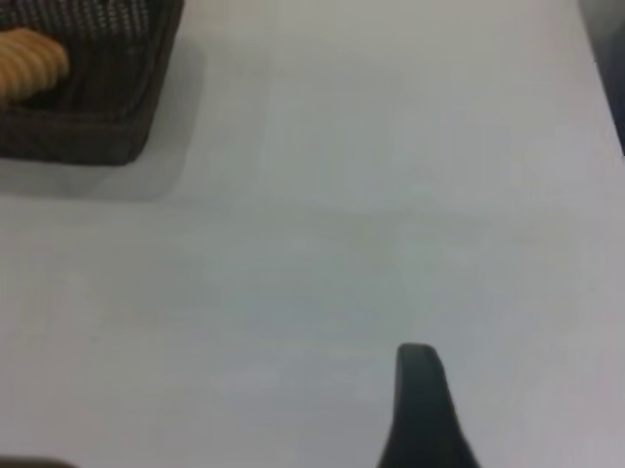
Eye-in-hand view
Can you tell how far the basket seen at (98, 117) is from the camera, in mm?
approx. 448 millimetres
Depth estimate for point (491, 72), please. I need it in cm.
approx. 61.7 centimetres
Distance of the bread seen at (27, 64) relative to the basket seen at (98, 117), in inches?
approx. 5.4 inches
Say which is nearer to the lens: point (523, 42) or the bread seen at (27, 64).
the bread seen at (27, 64)
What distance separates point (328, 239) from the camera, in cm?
approx. 50.7 centimetres
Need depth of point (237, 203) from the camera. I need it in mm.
approx. 523 millimetres
